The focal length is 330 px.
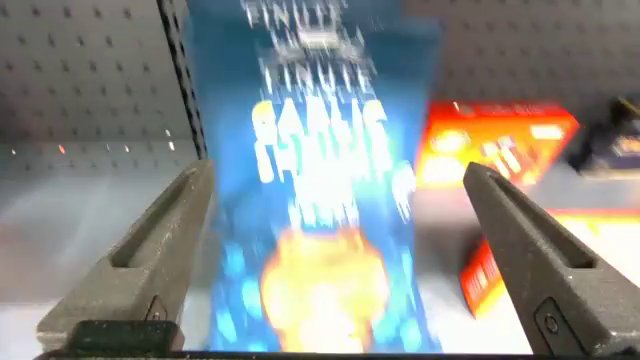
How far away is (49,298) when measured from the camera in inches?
11.87

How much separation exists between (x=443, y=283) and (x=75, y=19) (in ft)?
1.408

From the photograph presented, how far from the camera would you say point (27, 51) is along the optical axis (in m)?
0.306

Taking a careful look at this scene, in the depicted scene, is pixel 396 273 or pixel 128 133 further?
pixel 128 133

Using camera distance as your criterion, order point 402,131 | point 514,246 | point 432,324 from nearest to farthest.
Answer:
point 514,246 → point 402,131 → point 432,324

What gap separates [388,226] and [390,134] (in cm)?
6.1

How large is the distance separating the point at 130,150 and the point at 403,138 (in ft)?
1.135

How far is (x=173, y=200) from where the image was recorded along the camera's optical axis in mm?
93

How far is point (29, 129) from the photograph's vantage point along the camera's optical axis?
14.44 inches

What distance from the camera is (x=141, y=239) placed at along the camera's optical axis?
3.14 inches

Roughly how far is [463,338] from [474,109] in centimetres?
25.9

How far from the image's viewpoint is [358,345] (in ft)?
0.749

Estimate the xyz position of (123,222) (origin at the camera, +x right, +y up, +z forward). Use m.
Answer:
(-0.223, -0.050, 0.371)

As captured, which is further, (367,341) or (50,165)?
(50,165)

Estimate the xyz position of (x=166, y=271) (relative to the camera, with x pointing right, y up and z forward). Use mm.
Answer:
(-37, -23, 80)

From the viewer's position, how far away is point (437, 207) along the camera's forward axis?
1.361 ft

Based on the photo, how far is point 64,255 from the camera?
0.335m
